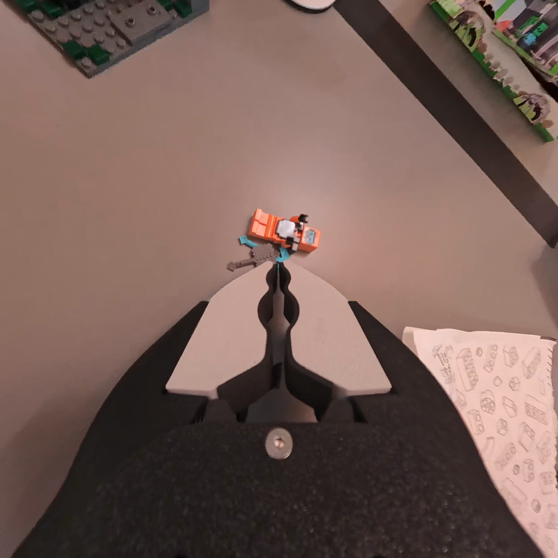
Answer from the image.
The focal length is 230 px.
Which is closer to where the photo was taken from, the spot at (x=296, y=311) or the spot at (x=8, y=53)?
the spot at (x=296, y=311)
Now determine: the spot at (x=244, y=260) or the spot at (x=408, y=411), which is farther from the camera?
the spot at (x=244, y=260)
Range to the spot at (x=225, y=50)?
approx. 16.2 centimeters
Give me the depth of the spot at (x=407, y=82).
approx. 20.5 centimeters
